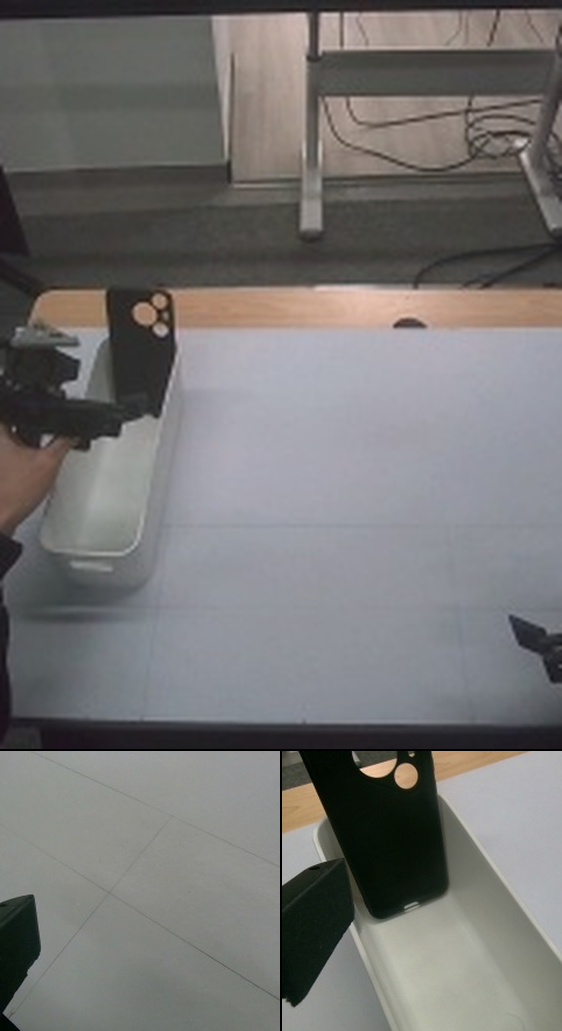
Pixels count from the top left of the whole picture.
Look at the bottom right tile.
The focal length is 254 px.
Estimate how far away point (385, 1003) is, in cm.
12.0
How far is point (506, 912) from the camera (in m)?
0.171
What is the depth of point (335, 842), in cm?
18.4
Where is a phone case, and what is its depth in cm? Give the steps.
Pixel: (384, 833)
Edge pixels: (337, 837), (436, 795)
Apparent size = sqrt((436 - 337)^2 + (837 - 795)^2) = 108 px
Actual size: about 7.8 cm
Depth = focal length * actual size / apparent size = 254 * 7.8 / 108 = 18.3 cm
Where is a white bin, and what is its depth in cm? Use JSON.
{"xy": [471, 973], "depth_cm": 22.0}
